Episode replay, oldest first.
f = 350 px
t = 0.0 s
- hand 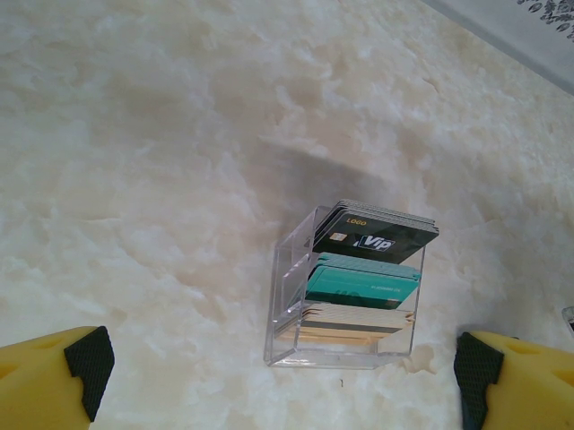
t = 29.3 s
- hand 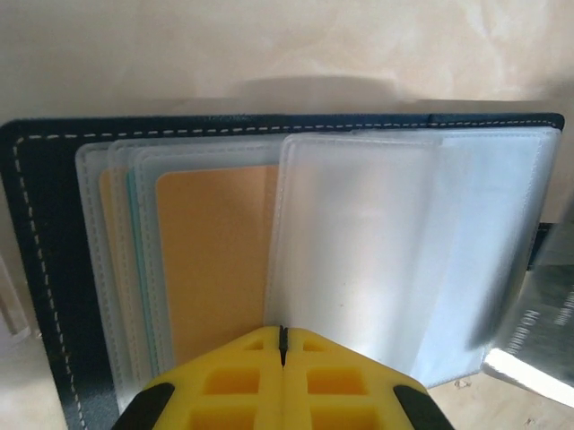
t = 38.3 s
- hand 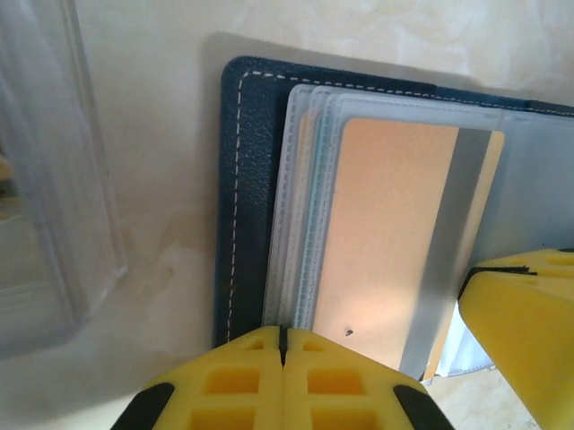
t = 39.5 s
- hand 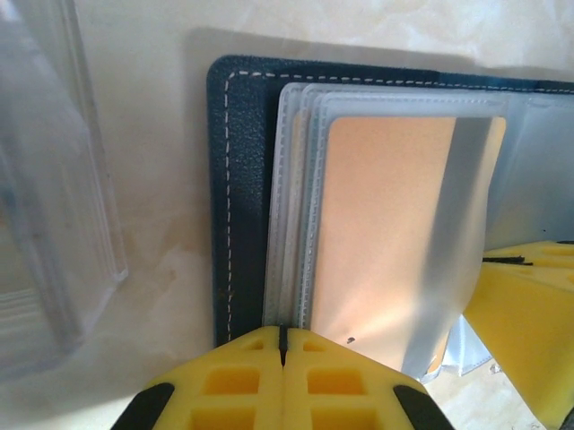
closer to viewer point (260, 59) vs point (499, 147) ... Point (260, 59)
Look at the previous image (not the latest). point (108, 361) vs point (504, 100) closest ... Point (108, 361)
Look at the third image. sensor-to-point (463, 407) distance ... 161 mm
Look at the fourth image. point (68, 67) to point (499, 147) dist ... 102 mm
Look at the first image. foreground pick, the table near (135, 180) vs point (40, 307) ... Point (40, 307)
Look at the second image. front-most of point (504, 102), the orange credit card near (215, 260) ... The orange credit card near (215, 260)
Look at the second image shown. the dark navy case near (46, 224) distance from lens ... 70 mm
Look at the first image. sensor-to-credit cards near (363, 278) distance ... 254 mm
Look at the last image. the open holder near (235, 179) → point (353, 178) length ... 26 mm
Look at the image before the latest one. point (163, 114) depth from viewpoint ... 73 mm
